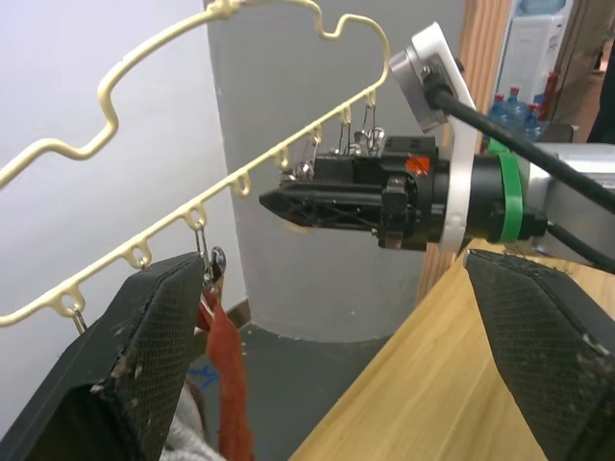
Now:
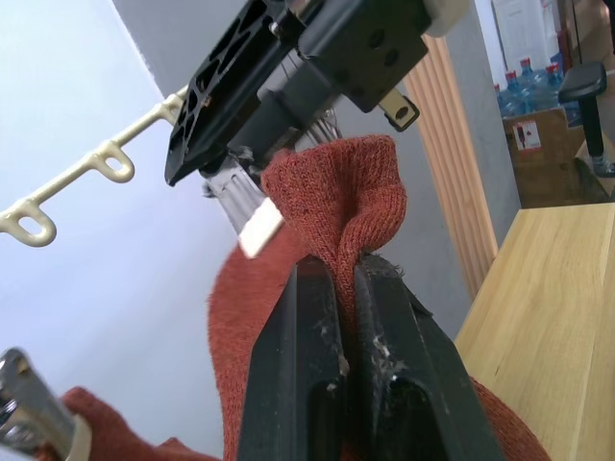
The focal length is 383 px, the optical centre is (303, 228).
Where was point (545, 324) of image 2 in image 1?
[472, 323]
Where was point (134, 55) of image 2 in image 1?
out of view
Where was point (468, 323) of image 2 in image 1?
[420, 307]
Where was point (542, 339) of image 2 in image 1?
[468, 333]
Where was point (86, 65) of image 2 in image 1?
out of view
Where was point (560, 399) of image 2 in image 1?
[469, 372]
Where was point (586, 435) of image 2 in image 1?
[478, 395]
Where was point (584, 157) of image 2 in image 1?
hidden
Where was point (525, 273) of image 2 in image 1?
[468, 283]
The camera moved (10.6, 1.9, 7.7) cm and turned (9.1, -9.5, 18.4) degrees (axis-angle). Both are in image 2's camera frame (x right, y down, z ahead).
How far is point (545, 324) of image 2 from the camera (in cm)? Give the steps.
In image 1: (472, 323)
Lens distortion: small
Without the rotation = (472, 323) rotated by (-9.1, 9.5, -18.4) degrees = (600, 324)
Disparity in x = 600 - 545 = 55 px
Pixels from centre = 600 - 303 = 297 px
Depth = (focal length * move right - pixels from centre * move ahead) / disparity = (383 * 10.6 - 297 * 7.7) / 55 = (4059.8 - 2286.9) / 55 = 1772.9 / 55 = 32.2 cm
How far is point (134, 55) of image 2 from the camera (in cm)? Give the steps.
In image 1: out of view, so can't triangulate
Depth: about 81.6 cm
